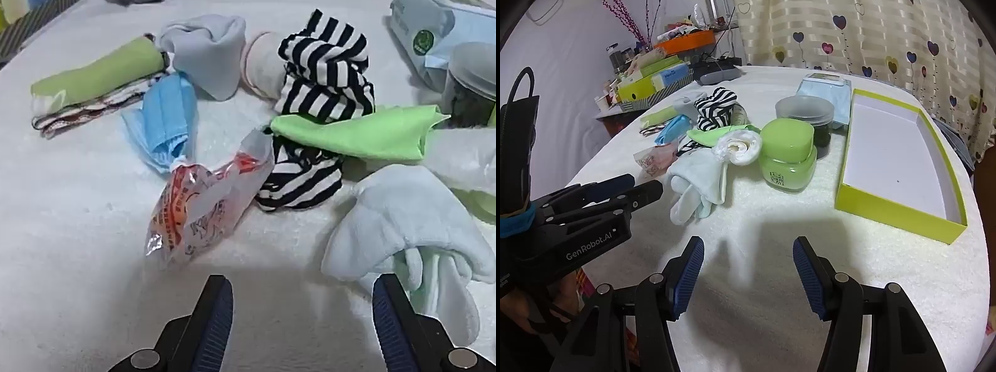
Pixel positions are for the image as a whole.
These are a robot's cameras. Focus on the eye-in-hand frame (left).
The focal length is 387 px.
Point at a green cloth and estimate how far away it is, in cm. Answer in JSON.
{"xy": [358, 131], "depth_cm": 18.2}
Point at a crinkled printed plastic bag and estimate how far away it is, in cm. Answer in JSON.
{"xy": [201, 204], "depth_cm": 14.2}
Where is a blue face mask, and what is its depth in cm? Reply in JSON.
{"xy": [170, 122], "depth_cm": 19.5}
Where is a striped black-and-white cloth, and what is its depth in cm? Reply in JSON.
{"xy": [324, 85], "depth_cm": 20.0}
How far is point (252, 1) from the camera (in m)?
0.433
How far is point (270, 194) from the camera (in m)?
0.182
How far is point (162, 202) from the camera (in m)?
0.170
